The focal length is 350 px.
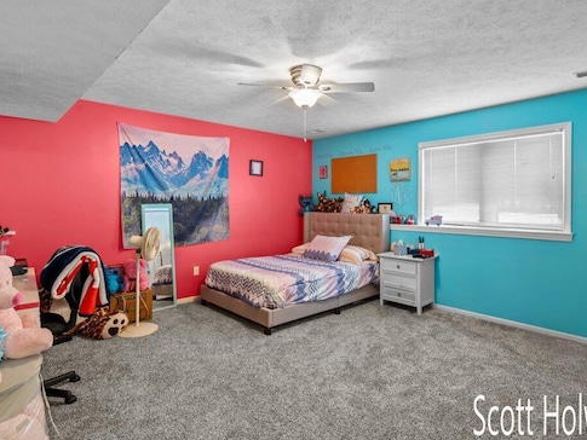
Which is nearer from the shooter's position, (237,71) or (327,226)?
(237,71)

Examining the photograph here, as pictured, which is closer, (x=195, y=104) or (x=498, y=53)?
(x=498, y=53)

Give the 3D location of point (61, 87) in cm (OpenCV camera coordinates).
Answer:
(-157, -90, 239)

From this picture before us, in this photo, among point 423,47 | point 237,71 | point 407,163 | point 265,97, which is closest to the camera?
point 423,47

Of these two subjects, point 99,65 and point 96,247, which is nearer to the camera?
point 99,65

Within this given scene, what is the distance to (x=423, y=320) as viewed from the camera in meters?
3.92

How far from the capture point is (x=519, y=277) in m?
3.71

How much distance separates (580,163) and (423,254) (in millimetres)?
1798

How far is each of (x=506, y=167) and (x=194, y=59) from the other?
341 centimetres

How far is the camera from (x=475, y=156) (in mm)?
4105

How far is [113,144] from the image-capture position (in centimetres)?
395

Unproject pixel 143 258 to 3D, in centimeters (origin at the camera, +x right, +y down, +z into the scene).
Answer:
(-153, 39, 359)

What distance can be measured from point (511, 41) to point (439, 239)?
8.24ft

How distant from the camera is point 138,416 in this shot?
2.18 meters

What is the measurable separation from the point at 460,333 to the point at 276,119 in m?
3.25

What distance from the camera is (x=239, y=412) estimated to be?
7.25 ft

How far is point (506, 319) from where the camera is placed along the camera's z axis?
12.5ft

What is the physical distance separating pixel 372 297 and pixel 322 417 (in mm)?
2753

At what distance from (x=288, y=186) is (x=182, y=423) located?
4.04m

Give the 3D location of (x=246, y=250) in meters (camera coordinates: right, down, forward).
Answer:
(-0.70, 0.45, 5.20)

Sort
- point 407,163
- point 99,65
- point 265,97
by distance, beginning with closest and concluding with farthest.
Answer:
point 99,65 < point 265,97 < point 407,163

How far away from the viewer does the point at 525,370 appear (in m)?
2.75

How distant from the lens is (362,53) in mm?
2503
